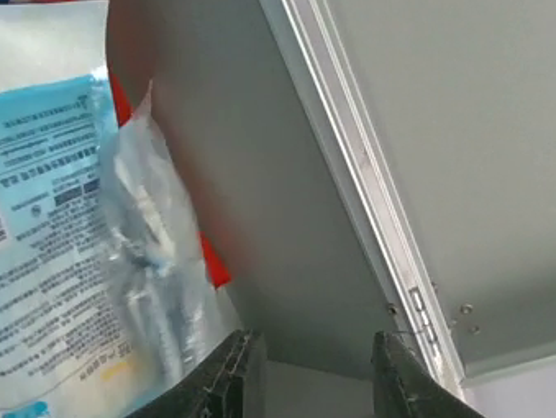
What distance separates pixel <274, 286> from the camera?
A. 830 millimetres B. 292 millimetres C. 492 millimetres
B

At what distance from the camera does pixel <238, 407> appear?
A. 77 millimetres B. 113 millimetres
B

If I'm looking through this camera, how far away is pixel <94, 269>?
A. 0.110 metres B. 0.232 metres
B

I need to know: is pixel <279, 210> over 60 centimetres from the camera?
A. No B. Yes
A

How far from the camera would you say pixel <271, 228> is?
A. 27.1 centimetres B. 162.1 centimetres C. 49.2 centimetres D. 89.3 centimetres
A

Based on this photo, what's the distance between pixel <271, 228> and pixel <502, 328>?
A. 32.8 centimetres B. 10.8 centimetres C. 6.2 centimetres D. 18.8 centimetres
B

